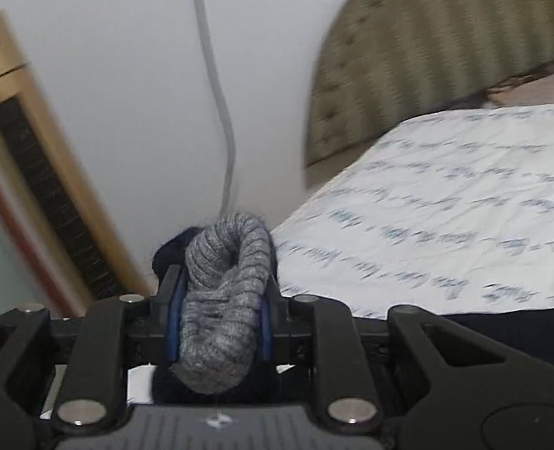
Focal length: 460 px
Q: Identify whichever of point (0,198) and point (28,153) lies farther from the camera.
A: point (0,198)
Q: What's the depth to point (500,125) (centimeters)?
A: around 59.0 centimetres
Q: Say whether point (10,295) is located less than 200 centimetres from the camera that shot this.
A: yes
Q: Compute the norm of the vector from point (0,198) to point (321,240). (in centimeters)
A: around 87.1 centimetres
